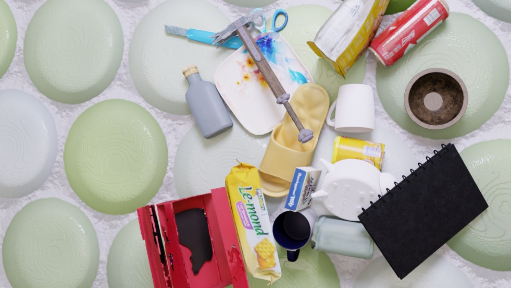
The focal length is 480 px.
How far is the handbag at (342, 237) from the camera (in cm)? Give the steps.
Edge pixels: (312, 233), (374, 244)
Actual size ~ 12.8 cm
Size in the image = sqrt((374 - 312)**2 + (244 - 233)**2) = 63 px
Depth = focal length * actual size / size in the image = 480 * 12.8 / 63 = 97.5 cm
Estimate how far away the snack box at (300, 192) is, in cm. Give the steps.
Edge pixels: (309, 166), (295, 211)
Actual size ~ 9.5 cm
Size in the image = sqrt((309 - 295)**2 + (211 - 166)**2) = 47 px
Depth = focal length * actual size / size in the image = 480 * 9.5 / 47 = 97.0 cm
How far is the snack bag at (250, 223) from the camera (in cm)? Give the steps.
Edge pixels: (240, 162), (269, 284)
Actual size ~ 25.4 cm
Size in the image = sqrt((269 - 240)**2 + (284 - 162)**2) = 125 px
Depth = focal length * actual size / size in the image = 480 * 25.4 / 125 = 97.5 cm
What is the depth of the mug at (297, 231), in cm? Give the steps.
Edge pixels: (292, 211), (292, 262)
Actual size ~ 10.6 cm
Size in the image = 262 - 211 = 51 px
Depth = focal length * actual size / size in the image = 480 * 10.6 / 51 = 99.8 cm
